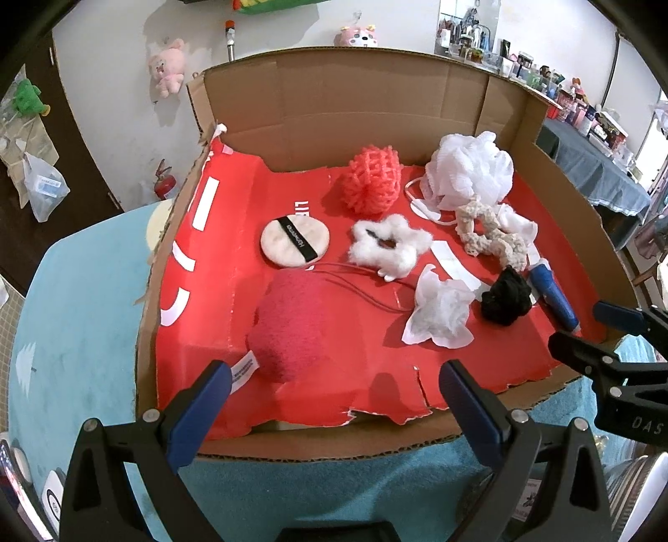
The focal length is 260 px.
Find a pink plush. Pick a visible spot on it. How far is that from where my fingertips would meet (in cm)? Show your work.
Where the fingertips would meet: at (334, 356), depth ~ 13.1 cm
Pink plush: at (299, 322), depth ~ 14.0 cm
Forward = object depth - fingertip depth = 14.0 - 13.1 = 0.9 cm
Right of the fingertips ~ -1.9 cm
Down from the fingertips ~ -1.6 cm
Total distance = sqrt(forward**2 + right**2 + down**2) = sqrt(0.9**2 + (-1.9)**2 + (-1.6)**2) = 2.6 cm
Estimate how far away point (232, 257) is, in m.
0.177
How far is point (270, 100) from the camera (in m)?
0.185
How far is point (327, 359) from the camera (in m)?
0.157
